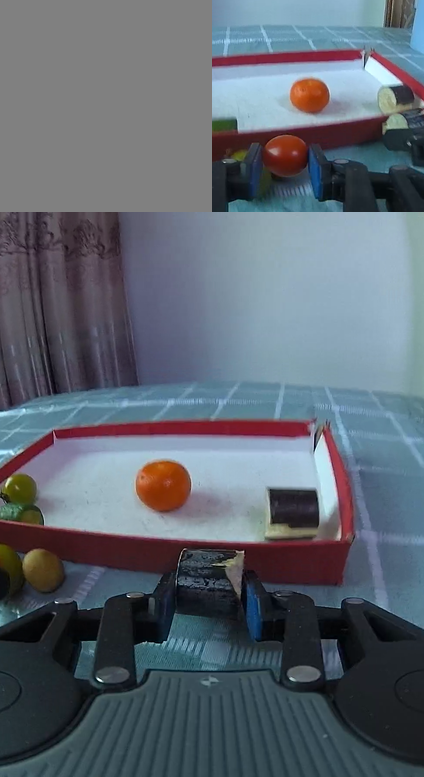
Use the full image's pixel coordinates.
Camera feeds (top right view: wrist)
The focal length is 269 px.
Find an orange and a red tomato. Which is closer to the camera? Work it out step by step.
Orange: at (309, 95), depth ≈ 29.4 cm
Red tomato: at (285, 155), depth ≈ 14.0 cm
Depths: 14.0 < 29.4
Closer: red tomato
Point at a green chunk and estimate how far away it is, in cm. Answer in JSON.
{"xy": [219, 125], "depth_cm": 22.0}
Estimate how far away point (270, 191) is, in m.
0.196
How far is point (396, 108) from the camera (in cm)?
28.5
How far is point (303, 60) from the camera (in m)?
0.407
